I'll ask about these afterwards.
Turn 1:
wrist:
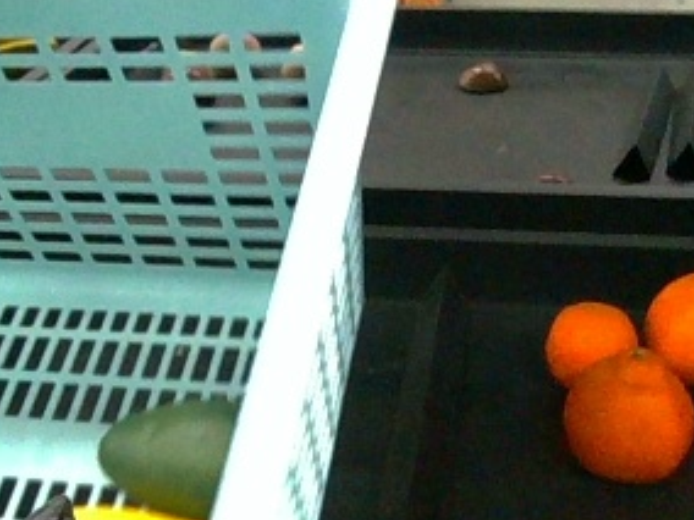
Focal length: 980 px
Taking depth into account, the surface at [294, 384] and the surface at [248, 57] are 0.18 metres apart.
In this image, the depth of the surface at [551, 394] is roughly 0.80 metres.
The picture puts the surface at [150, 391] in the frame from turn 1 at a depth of 0.50 metres.
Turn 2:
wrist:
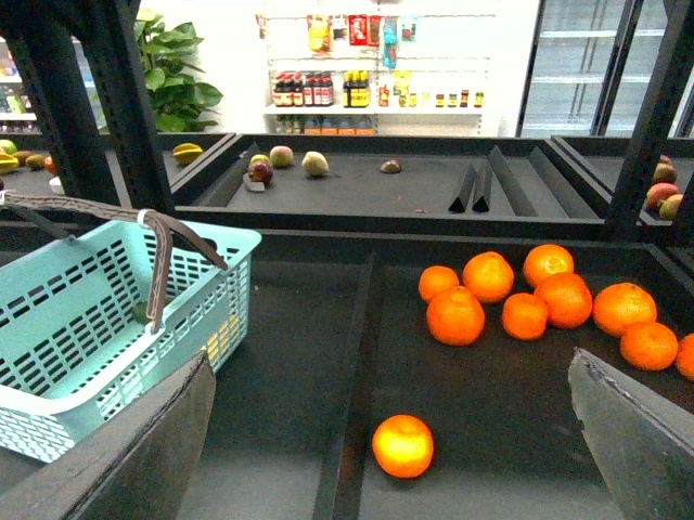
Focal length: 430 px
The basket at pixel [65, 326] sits 0.65 metres from the camera.
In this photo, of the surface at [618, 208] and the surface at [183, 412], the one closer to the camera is the surface at [183, 412].
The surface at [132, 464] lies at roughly 0.07 metres from the camera.
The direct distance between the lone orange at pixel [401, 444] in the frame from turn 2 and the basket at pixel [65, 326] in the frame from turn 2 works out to 0.53 metres.
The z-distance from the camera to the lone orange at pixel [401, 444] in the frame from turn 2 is 0.51 metres.
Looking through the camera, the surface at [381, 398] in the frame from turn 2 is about 0.63 metres away.
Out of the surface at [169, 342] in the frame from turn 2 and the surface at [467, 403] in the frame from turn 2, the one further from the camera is the surface at [467, 403] in the frame from turn 2.
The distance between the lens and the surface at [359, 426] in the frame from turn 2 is 0.56 metres.
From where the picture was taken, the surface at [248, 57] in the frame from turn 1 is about 0.41 metres away.
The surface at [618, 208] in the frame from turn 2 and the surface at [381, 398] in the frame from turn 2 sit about 0.65 metres from each other.
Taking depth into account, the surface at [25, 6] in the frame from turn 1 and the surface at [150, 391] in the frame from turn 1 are 0.20 metres apart.
